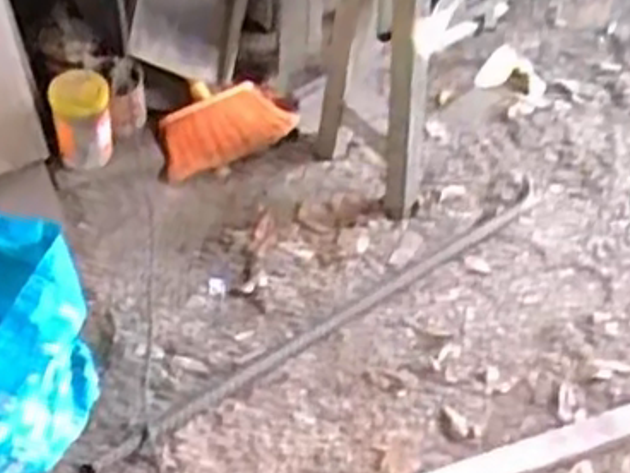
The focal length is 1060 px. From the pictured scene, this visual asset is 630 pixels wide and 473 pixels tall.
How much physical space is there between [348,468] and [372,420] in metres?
0.101

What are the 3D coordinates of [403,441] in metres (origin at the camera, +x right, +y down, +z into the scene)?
(0.133, 0.309, 1.596)

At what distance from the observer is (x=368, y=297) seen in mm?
1825

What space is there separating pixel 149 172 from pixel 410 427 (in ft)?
2.120

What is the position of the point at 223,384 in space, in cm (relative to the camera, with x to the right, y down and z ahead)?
(-14.4, 23.3, 167.0)

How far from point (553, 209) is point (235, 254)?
2.066 feet

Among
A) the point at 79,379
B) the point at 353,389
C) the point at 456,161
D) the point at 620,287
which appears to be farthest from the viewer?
the point at 456,161

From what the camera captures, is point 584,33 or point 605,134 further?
point 584,33

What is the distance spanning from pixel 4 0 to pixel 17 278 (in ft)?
1.439

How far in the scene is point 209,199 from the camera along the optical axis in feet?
6.338

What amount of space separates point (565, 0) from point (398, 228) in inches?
42.25

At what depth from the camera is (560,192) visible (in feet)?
6.803

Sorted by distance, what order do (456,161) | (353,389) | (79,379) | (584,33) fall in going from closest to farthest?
(79,379)
(353,389)
(456,161)
(584,33)

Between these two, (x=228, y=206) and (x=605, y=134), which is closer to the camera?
(x=228, y=206)

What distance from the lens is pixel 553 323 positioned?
71.21 inches

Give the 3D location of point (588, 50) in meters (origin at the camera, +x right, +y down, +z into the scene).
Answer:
(0.675, -0.459, 2.596)

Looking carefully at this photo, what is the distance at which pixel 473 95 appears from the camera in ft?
7.607

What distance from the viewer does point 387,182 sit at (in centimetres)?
201.7

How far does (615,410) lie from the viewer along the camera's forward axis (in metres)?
1.674

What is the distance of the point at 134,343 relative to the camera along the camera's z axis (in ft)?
5.668

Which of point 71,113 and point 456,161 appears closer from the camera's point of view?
point 71,113

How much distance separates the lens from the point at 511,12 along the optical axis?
2.586 m

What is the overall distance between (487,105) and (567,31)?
0.460 m
